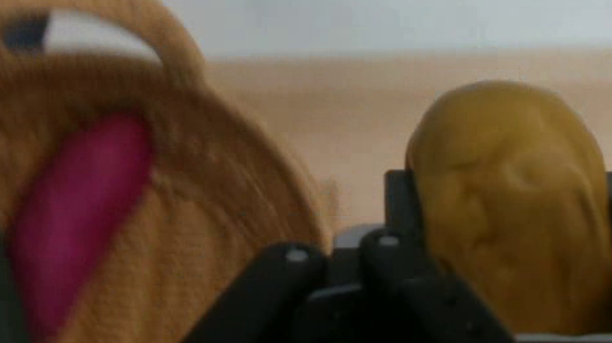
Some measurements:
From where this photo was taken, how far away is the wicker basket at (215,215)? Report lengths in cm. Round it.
Roughly 38 centimetres from the viewpoint.
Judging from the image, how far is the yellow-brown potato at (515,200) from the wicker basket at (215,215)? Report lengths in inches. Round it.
Close to 10 inches.
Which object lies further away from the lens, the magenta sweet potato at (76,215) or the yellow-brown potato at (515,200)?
I'd go with the magenta sweet potato.
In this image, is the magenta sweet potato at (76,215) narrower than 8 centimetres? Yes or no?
yes
